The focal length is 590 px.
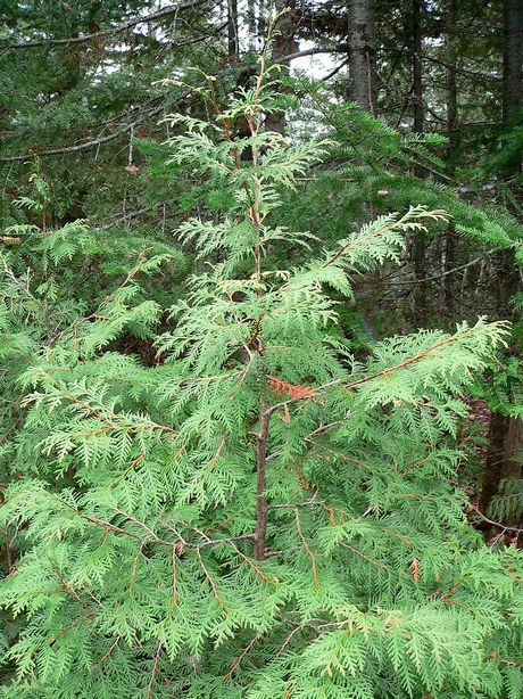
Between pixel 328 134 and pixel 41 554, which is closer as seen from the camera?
pixel 41 554

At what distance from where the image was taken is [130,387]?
10.8 feet

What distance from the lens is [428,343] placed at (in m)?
2.08

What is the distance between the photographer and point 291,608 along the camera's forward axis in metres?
2.61

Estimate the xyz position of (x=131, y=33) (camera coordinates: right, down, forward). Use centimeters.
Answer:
(-121, -294, 547)

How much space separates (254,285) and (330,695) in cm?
127

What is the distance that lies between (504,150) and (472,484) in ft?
11.2

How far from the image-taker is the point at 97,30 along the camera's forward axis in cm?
550

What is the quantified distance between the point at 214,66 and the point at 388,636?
498 cm

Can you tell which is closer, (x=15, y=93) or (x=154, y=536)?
(x=154, y=536)

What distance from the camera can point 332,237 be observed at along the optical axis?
3.86 m

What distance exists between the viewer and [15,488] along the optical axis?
3.04 m

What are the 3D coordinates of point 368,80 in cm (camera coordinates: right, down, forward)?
(81, -202, 441)

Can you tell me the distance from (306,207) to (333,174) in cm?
25

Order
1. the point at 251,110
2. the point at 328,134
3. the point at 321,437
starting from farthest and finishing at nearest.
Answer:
the point at 328,134, the point at 321,437, the point at 251,110

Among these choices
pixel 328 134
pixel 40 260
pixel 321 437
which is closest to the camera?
pixel 321 437

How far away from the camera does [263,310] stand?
6.23 feet

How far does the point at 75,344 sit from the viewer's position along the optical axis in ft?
11.8

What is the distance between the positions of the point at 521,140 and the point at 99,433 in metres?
3.43

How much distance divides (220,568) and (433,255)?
5675 millimetres

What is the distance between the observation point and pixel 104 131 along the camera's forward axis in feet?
18.0

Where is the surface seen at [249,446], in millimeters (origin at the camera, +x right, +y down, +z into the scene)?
(-59, 482, 2918)

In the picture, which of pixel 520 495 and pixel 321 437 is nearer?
pixel 321 437
